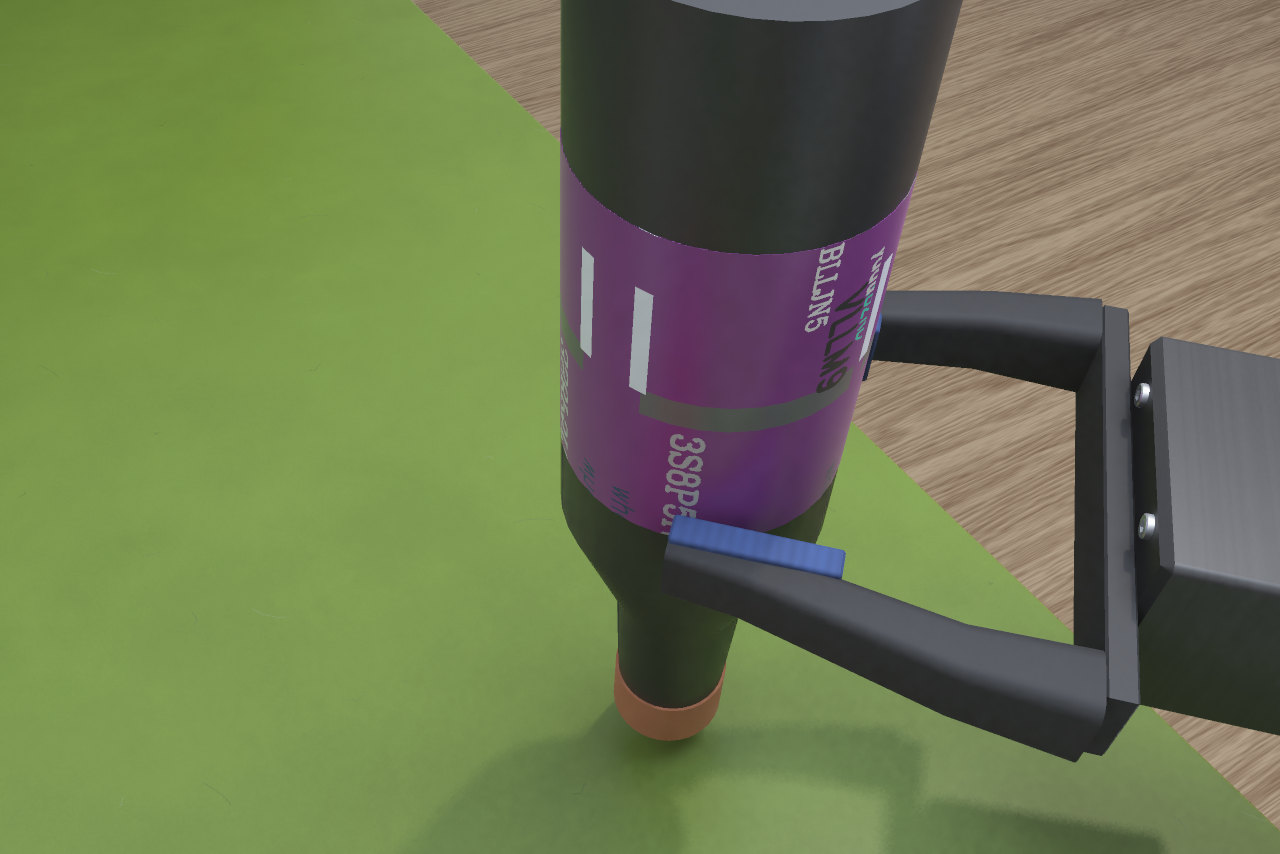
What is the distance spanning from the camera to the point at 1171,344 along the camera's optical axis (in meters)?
0.26

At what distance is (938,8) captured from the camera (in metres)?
0.17

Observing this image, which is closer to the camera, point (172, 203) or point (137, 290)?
point (137, 290)

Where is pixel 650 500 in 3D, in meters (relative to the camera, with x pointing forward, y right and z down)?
(0.245, 0.002, 0.014)

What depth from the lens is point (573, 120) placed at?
197 millimetres

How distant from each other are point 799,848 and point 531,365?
0.21m

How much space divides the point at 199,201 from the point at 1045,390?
3.567 ft

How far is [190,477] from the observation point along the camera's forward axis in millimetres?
443

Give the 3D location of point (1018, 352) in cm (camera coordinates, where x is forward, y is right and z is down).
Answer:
(28.8, 8.6, -1.7)

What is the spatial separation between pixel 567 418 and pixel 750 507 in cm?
4.0

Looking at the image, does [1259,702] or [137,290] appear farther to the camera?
[137,290]

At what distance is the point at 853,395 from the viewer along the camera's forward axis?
241 millimetres

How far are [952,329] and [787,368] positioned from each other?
8.4 centimetres

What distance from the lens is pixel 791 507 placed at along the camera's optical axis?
0.824ft

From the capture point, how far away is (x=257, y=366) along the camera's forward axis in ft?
1.59

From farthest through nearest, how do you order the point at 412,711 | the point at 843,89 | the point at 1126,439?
the point at 412,711
the point at 1126,439
the point at 843,89

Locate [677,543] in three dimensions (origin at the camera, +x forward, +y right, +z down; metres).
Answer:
(0.242, 0.007, 0.022)

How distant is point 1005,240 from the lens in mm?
1639

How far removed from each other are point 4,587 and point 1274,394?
0.37 m

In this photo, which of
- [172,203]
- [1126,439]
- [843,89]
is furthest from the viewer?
[172,203]

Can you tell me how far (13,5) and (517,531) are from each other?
497 mm

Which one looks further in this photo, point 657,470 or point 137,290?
point 137,290

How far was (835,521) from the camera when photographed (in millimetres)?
424
